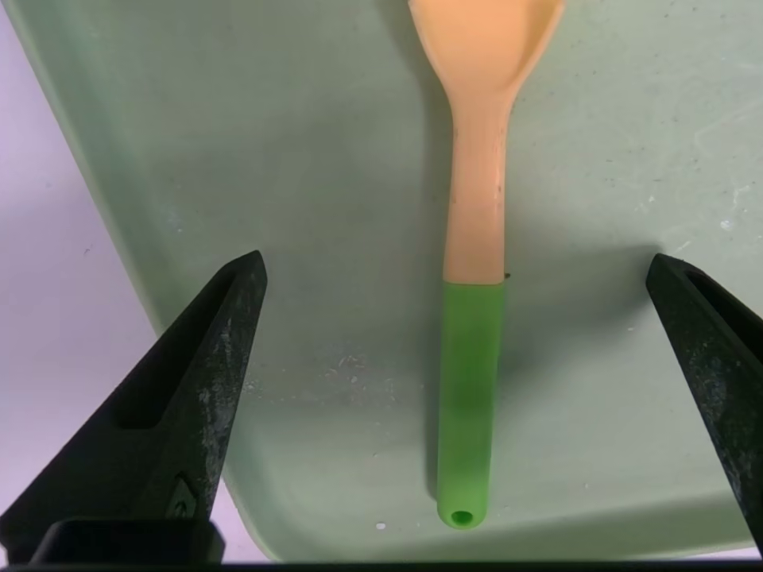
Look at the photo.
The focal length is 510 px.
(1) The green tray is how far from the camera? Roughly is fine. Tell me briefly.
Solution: Its depth is about 0.12 meters.
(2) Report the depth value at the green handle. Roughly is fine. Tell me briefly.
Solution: The green handle sits about 0.13 meters away.
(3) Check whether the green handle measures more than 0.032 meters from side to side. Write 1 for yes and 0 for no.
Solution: 0
